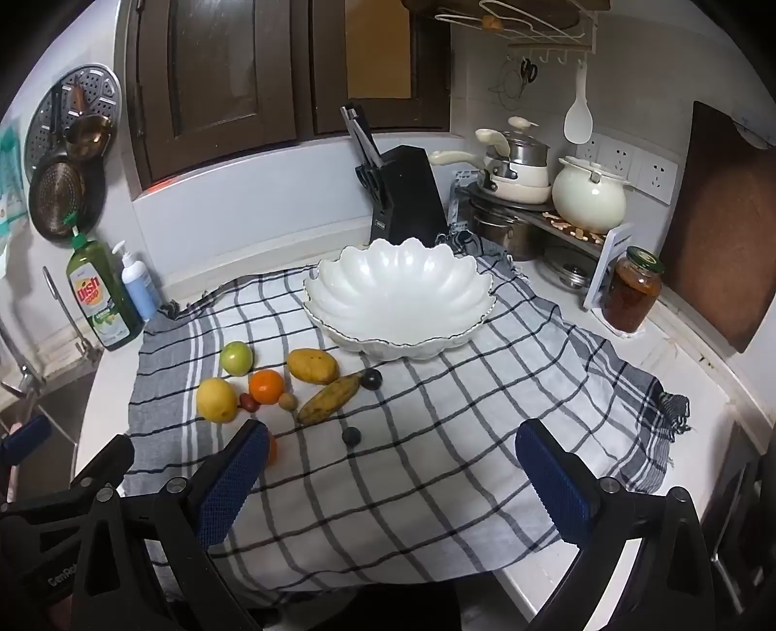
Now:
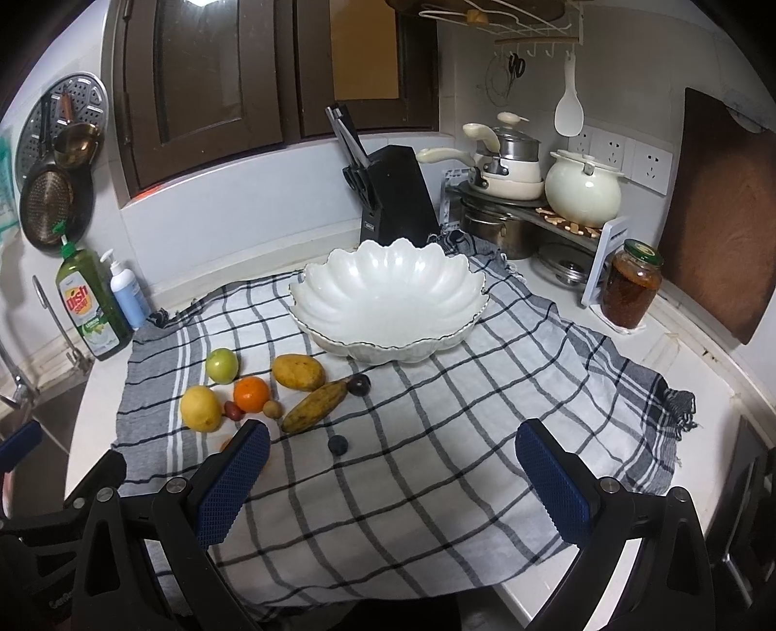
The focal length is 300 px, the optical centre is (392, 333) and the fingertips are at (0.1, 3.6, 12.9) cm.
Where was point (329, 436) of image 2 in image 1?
[343, 428]
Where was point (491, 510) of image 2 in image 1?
[494, 500]
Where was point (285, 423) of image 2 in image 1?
[301, 415]
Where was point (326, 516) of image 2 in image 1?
[340, 504]
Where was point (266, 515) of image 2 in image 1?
[281, 503]
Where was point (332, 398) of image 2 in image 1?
[346, 391]
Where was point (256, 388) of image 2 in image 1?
[272, 380]
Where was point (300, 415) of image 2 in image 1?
[315, 407]
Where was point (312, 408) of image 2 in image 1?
[327, 401]
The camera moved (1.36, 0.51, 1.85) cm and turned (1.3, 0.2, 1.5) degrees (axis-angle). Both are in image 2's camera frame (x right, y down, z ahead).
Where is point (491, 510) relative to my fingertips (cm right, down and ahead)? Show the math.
In image 1: (494, 500)
Lens distortion: too large to triangulate
Estimated depth ≈ 23.8 cm
Right of the camera ≈ 9.5 cm
Down from the camera ≈ 16.8 cm
Offset = (right, down, depth) − fingertips = (9.5, 16.8, 23.8) − (0.1, 3.6, 12.9) = (9.4, 13.2, 10.9) cm
Between the fingers? no
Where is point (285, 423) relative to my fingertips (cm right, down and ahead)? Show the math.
In image 1: (301, 415)
Lens distortion: too large to triangulate
Estimated depth ≈ 29.9 cm
Right of the camera ≈ -11.5 cm
Down from the camera ≈ 9.7 cm
Offset = (right, down, depth) − fingertips = (-11.5, 9.7, 29.9) − (0.1, 3.6, 12.9) = (-11.6, 6.1, 17.0) cm
Between the fingers? no
